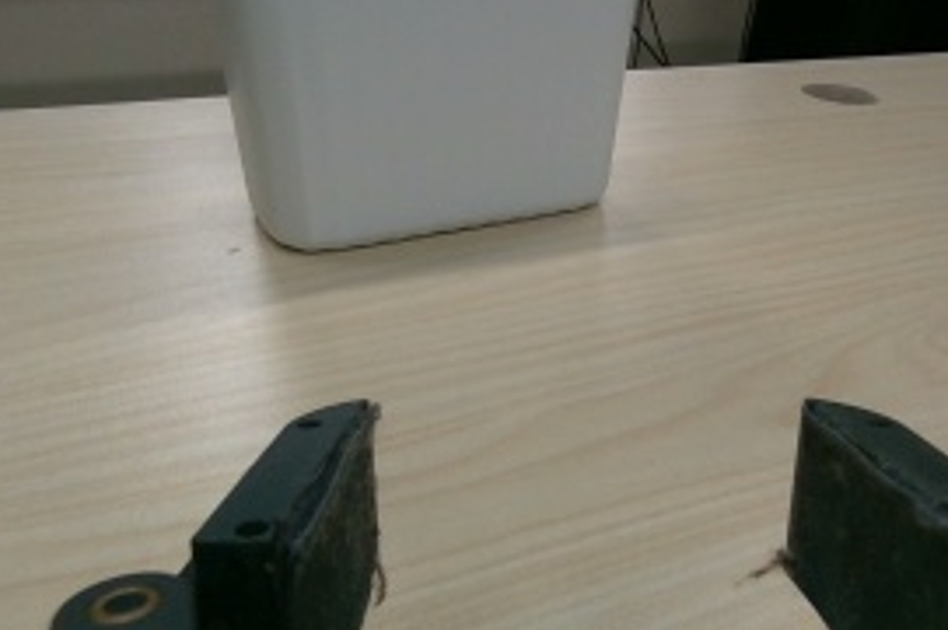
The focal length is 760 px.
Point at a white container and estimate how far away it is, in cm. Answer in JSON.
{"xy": [425, 89], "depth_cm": 25.2}
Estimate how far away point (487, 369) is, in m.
0.223
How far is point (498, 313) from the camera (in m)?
0.249
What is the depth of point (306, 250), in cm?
27.2
